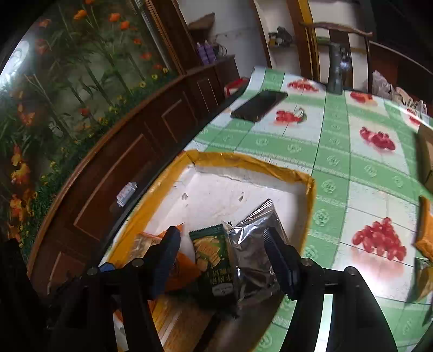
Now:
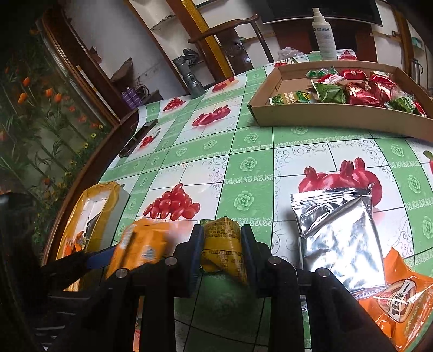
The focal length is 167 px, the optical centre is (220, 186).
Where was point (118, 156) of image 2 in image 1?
[226, 114]
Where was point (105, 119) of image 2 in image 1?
[172, 64]
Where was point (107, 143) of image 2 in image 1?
[168, 90]
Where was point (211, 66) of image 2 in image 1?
[300, 54]
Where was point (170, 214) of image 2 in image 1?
[386, 252]
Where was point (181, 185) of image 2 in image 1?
[389, 220]
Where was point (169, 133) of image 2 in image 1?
[328, 126]
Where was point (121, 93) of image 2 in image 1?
[196, 44]
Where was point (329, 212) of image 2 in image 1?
out of view
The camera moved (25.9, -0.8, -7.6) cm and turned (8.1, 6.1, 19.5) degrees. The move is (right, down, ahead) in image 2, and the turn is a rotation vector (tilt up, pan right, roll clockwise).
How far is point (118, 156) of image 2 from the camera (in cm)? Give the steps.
Same point in image 1: (226, 114)
Lens distortion: too large to triangulate
Depth by eye ≈ 46.7 cm
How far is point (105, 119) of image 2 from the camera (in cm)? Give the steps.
Same point in image 1: (172, 64)
Lens distortion: too large to triangulate
Depth by eye ≈ 109.1 cm
